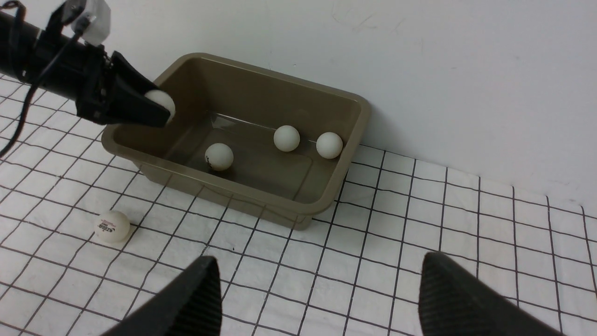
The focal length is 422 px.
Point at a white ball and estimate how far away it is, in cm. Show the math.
Position in the image: (163, 102)
Edge pixels: (152, 90), (173, 115)
Size in pixels = √((173 − 152)² + (115 − 90)²) = 33 px
Physical size ≈ 3.8 cm
Depth = focal length × physical size ÷ size in pixels = 422 × 3.8 ÷ 33 = 48.6 cm
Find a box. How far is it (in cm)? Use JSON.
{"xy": [242, 187], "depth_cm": 49.2}
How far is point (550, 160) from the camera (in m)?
0.58
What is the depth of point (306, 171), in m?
0.63
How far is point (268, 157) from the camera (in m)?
0.65
